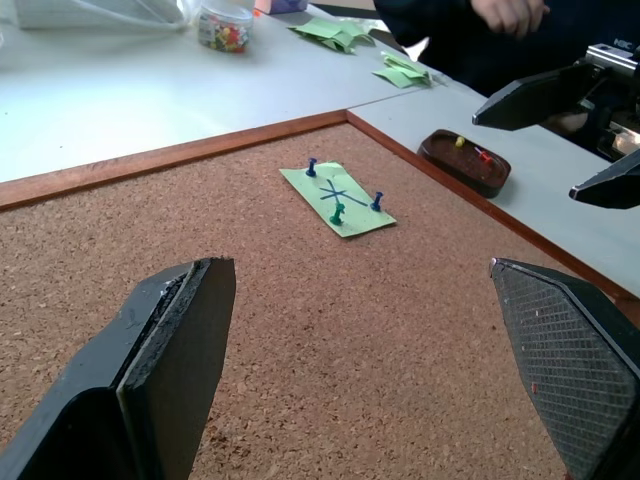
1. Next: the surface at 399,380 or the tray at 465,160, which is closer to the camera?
surface at 399,380
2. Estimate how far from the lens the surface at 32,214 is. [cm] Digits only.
19.3
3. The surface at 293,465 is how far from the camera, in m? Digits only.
0.142
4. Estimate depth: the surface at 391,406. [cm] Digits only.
17.2
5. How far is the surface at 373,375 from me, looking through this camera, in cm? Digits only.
18.1
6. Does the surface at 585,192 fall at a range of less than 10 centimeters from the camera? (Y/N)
N
